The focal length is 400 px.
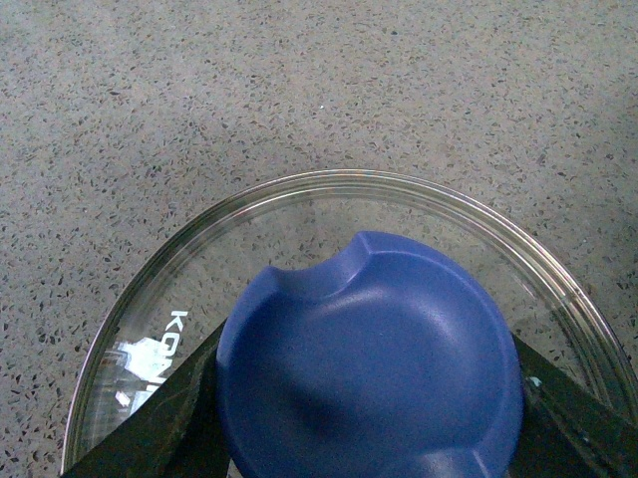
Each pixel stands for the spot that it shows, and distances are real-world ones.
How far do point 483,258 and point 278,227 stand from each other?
0.256 feet

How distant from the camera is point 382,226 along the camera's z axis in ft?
0.507

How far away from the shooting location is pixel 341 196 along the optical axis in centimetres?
16.0

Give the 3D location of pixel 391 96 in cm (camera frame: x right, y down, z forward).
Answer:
(3.5, -7.2, 19.2)

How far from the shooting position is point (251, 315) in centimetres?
8.1

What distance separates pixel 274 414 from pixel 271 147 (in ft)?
0.413

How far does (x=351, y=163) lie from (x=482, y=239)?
0.062m

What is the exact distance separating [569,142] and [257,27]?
171mm

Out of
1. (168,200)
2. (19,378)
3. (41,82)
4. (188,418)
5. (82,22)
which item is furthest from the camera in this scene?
(82,22)

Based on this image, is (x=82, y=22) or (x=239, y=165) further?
(x=82, y=22)

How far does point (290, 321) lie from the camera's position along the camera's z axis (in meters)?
0.086

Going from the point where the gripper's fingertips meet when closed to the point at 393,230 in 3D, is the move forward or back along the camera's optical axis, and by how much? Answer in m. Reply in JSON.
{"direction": "forward", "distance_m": 0.052}

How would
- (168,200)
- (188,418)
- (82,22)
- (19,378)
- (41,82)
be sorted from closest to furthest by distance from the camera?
(188,418) < (19,378) < (168,200) < (41,82) < (82,22)

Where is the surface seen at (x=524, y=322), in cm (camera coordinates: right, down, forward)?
(7.0, 2.6, 13.5)

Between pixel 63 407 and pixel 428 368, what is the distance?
0.379 ft

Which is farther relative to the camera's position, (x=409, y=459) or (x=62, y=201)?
(x=62, y=201)

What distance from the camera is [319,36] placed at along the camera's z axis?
0.217 metres

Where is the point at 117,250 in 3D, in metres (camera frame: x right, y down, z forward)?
(-0.078, 0.002, 0.153)

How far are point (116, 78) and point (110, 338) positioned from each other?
14.2cm

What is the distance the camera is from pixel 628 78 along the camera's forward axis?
7.75 inches

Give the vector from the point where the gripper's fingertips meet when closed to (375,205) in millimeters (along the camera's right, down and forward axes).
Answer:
(14, -37, 57)

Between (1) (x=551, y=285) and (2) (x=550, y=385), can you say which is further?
(1) (x=551, y=285)

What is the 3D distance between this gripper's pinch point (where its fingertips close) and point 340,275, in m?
0.020

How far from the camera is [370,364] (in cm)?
8.4

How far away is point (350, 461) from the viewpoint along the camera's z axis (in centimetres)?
7.6

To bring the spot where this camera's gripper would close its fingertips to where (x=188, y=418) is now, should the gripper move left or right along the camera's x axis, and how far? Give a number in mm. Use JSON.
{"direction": "left", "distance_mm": 31}

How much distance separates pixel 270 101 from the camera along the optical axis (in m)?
0.192
